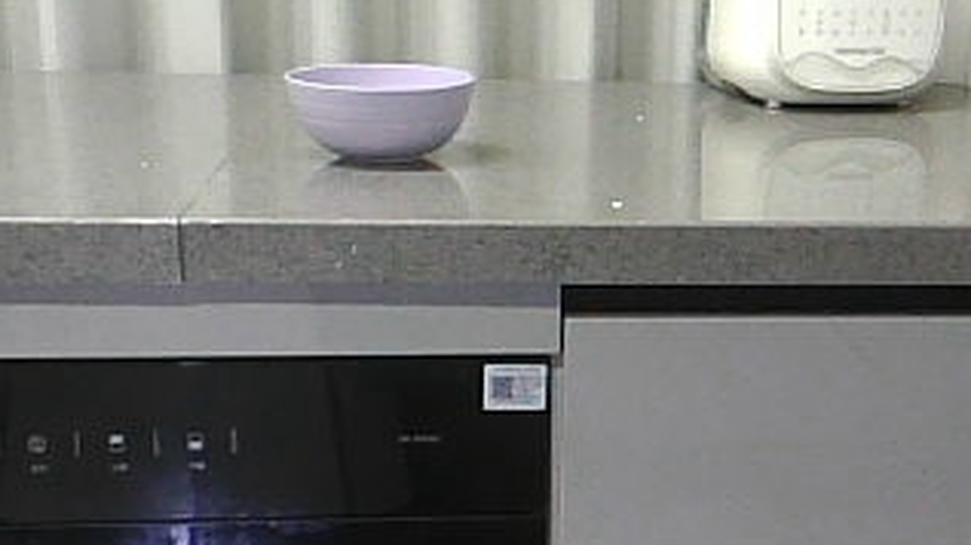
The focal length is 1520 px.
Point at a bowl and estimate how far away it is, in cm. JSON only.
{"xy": [375, 111], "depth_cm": 99.6}
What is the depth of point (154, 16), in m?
1.516
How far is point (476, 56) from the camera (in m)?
1.425
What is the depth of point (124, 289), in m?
0.875
